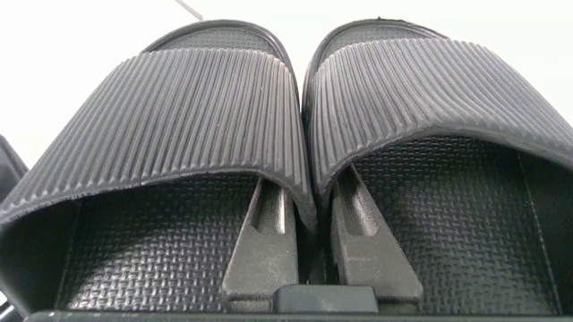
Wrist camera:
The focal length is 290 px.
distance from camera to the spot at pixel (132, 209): 4.4 inches
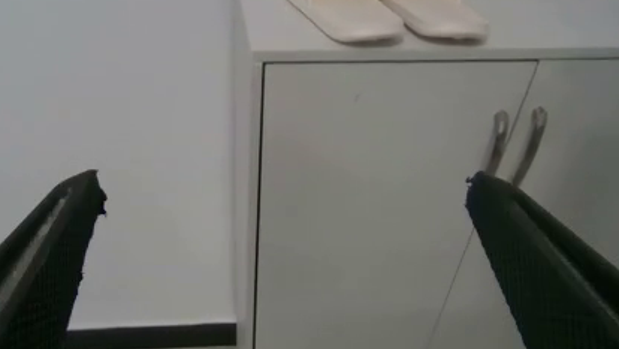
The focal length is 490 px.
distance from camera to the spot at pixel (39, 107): 21.6 inches
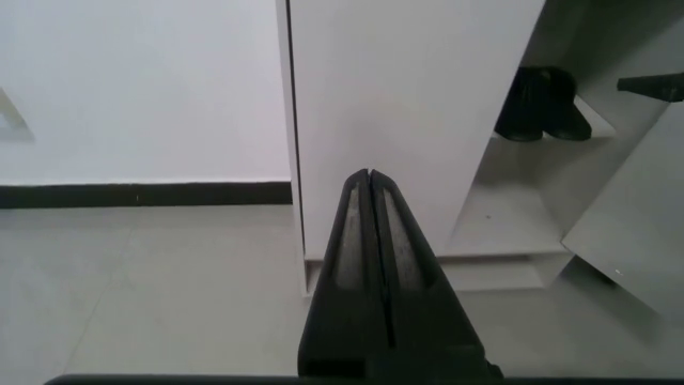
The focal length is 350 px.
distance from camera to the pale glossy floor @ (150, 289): 21.9 inches
